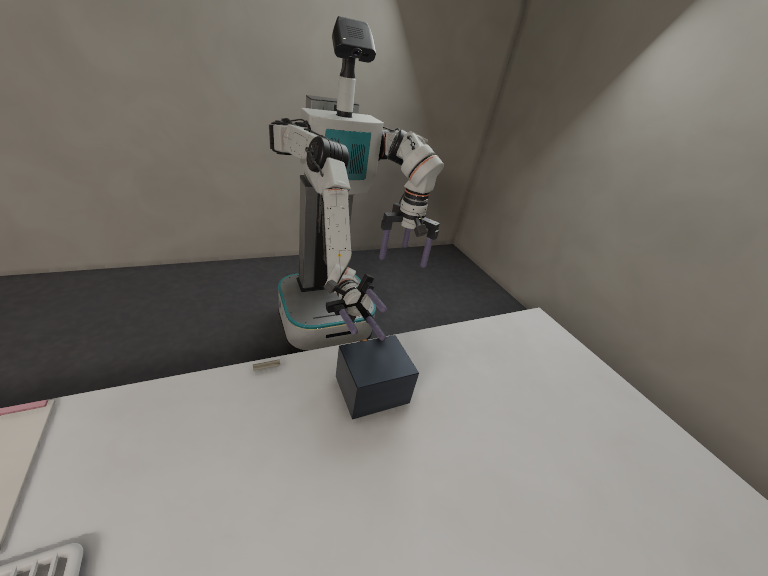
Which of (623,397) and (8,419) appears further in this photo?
(623,397)

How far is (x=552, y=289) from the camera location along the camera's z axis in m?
2.376

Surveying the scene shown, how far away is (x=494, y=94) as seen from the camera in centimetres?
261.1

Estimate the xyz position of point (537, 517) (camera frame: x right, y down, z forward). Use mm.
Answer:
(296, 443, 655)

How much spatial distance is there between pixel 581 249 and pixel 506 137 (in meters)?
1.060

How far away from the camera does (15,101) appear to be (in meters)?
1.637

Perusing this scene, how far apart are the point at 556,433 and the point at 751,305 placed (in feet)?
4.511

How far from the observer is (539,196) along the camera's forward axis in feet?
7.834

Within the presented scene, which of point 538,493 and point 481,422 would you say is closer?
point 538,493

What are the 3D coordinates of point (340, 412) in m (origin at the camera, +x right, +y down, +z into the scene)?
(-0.100, 0.285, 0.776)

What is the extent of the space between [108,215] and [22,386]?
104.9 centimetres

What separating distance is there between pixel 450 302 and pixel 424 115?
1.386m

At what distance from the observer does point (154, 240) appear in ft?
7.361

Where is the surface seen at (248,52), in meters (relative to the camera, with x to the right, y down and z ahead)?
(-0.751, -1.305, 1.879)

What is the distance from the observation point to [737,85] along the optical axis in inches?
56.57

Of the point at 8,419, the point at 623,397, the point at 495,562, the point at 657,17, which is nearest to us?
the point at 495,562

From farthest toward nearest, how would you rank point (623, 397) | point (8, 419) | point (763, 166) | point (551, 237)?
1. point (551, 237)
2. point (763, 166)
3. point (623, 397)
4. point (8, 419)

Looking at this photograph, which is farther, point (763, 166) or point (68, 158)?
point (68, 158)

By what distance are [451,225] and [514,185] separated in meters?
0.745

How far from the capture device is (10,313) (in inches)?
70.82

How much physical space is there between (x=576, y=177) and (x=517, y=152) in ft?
1.793

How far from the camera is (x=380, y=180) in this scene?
8.680 ft

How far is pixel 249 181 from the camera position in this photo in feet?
7.440
